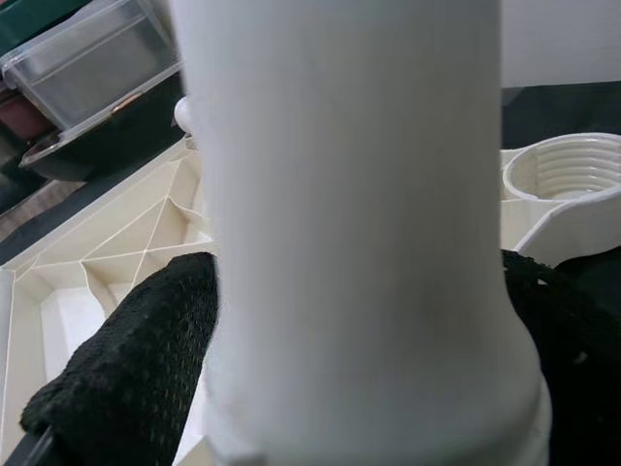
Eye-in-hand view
Is the threaded socket near (568, 175) less than 0.1 metres from the camera? (Y/N)
Answer: N
Is point (564, 103) less than 0.2 metres from the camera? (Y/N)
Answer: N
Is point (522, 337) less than 0.1 metres from the camera? (Y/N)
Answer: Y
Is point (129, 333) less than 0.03 metres from the camera? (Y/N)
Answer: N
Is point (315, 144) less than 0.1 metres from the camera? (Y/N)
Answer: Y
Is point (83, 121) less than 1 metre from the camera? (Y/N)
Answer: Y
